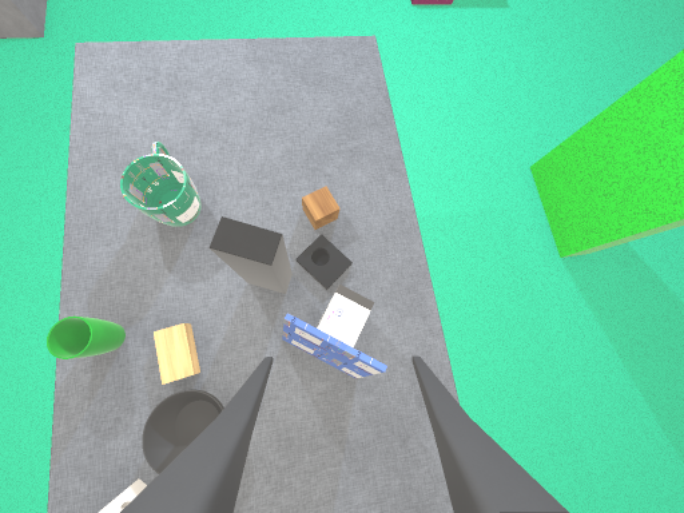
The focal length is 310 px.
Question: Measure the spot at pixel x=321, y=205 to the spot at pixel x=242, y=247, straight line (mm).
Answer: 205

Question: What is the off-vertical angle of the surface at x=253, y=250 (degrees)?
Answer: 90

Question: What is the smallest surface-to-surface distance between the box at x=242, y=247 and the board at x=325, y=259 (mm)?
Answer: 19

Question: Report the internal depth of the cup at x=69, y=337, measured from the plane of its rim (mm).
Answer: 72

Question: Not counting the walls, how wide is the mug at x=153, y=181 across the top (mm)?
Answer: 76

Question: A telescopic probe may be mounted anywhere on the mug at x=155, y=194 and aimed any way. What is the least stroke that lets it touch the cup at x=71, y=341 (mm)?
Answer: 145

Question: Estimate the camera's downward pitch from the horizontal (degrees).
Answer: 74

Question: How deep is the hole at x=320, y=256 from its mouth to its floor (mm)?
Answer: 11

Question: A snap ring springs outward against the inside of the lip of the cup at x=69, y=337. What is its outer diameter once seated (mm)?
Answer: 44

